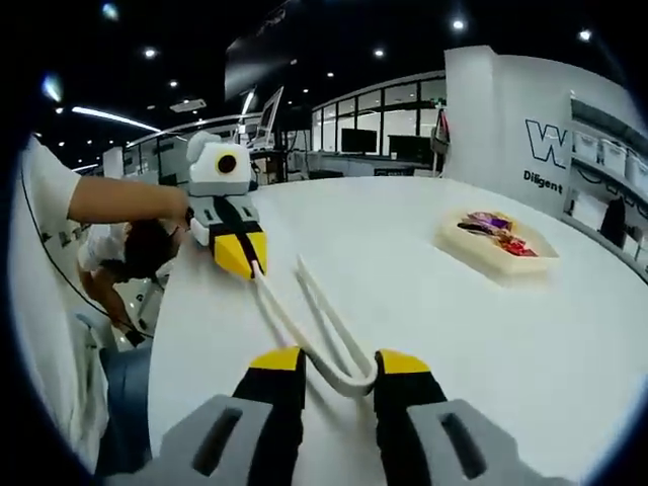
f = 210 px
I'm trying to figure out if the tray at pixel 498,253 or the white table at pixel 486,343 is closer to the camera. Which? The tray at pixel 498,253 and the white table at pixel 486,343 differ in depth, and the closer of them is the white table.
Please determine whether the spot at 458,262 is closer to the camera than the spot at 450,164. Yes
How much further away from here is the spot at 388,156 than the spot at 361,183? Depth-wise, the spot at 388,156 exceeds the spot at 361,183 by 181.3 cm.
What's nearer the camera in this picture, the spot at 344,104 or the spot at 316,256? Of the two, the spot at 344,104 and the spot at 316,256, the one nearest the camera is the spot at 316,256.
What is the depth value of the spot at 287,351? The camera sees the spot at 287,351 at a depth of 9.4 cm.
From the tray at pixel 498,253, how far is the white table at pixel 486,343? As the crow flies, the tray at pixel 498,253 to the white table at pixel 486,343 is 11.5 cm.
